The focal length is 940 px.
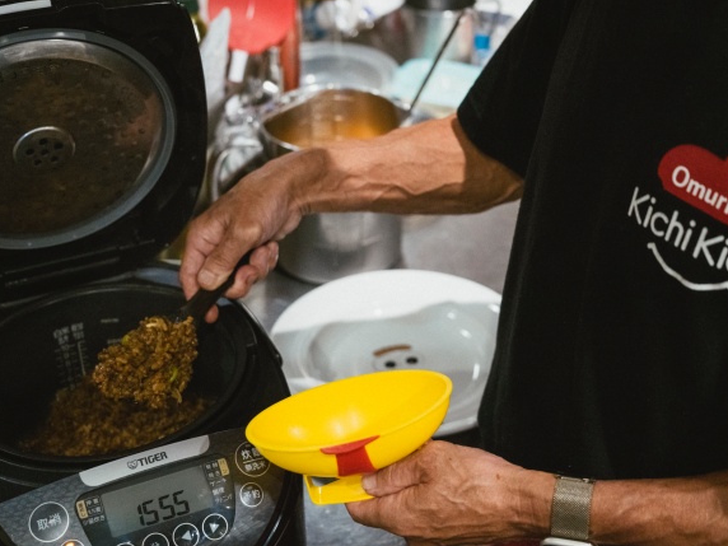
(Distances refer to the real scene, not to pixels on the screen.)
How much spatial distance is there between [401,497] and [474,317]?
544 millimetres

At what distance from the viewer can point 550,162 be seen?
966 millimetres

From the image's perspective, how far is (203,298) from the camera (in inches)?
40.1

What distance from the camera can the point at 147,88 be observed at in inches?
37.9

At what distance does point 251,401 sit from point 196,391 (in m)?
0.19

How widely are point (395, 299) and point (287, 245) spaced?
0.65 feet

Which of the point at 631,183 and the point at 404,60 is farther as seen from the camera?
the point at 404,60

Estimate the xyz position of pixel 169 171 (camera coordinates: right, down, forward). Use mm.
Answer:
(-213, -112, 1026)

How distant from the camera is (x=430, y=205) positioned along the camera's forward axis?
123cm

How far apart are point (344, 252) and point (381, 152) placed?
325 millimetres

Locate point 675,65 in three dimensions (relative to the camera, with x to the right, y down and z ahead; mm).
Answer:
(273, -182, 828)

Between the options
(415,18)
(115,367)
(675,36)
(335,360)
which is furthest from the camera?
(415,18)

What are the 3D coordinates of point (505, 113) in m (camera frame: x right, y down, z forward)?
(0.17, -0.19, 1.13)

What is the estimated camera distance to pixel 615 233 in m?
0.89

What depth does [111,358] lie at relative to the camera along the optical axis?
3.25ft

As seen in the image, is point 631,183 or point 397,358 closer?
point 631,183

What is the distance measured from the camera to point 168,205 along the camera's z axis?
41.1 inches

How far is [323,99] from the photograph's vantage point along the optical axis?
162cm

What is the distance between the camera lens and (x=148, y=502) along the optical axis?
81 cm

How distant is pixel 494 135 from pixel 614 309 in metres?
0.33

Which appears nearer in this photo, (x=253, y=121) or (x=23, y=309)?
(x=23, y=309)

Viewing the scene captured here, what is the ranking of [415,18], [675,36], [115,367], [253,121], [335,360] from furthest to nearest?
[415,18] > [253,121] > [335,360] > [115,367] > [675,36]

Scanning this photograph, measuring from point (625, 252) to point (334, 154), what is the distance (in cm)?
44
